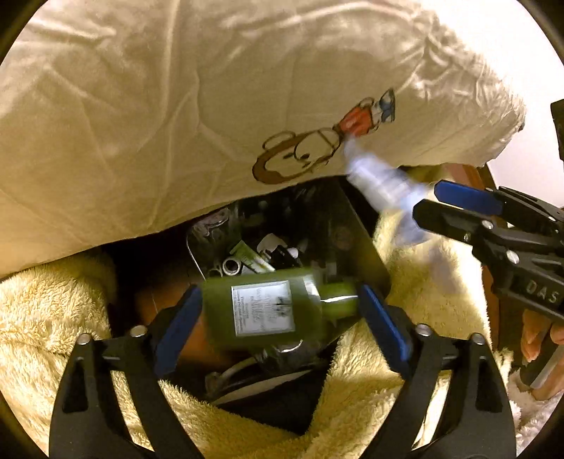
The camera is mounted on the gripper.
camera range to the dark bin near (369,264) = 27 centimeters
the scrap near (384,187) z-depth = 14 centimeters
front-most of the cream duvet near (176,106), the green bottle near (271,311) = the cream duvet
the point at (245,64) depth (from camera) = 7 centimeters
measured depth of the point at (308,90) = 9 centimeters
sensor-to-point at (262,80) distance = 8 centimeters
